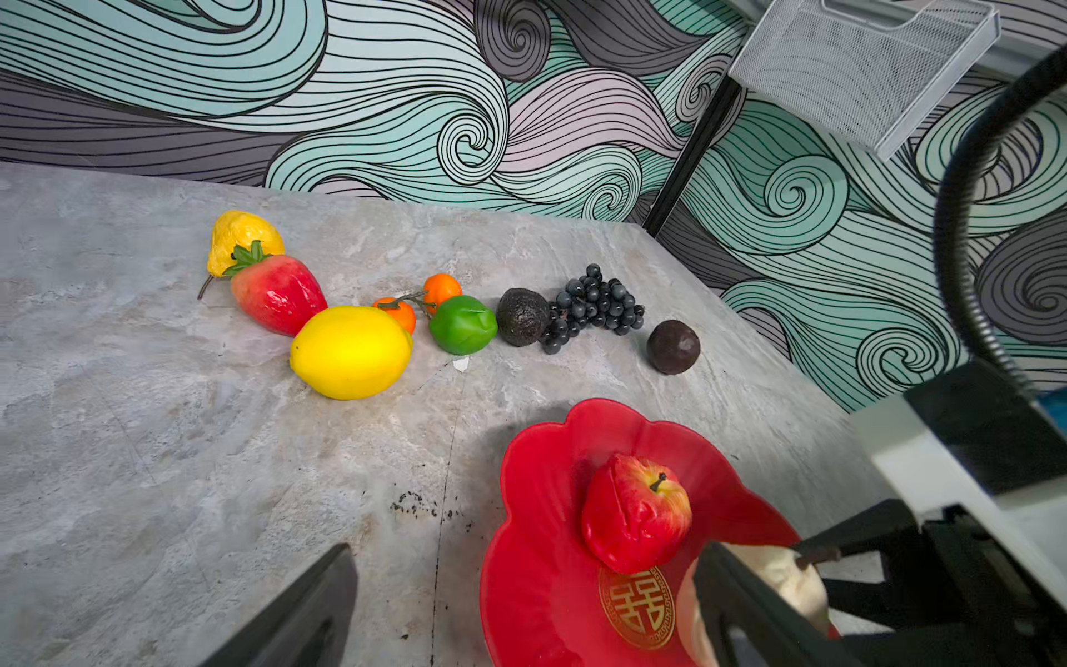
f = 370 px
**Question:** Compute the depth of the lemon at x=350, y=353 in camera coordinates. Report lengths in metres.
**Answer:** around 0.271 metres

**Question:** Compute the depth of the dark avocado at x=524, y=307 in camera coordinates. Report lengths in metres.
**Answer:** around 0.378 metres

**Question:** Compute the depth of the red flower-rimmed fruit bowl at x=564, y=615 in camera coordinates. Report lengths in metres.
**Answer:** around 0.243 metres

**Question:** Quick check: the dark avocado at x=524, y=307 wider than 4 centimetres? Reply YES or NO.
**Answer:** YES

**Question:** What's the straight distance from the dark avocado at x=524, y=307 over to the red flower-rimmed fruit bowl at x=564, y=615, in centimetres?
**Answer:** around 24.2 centimetres

